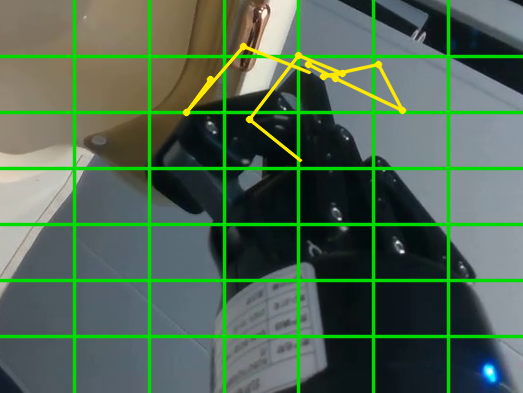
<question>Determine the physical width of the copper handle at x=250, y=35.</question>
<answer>0.014 m</answer>
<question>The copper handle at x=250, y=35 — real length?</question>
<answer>0.041 m</answer>
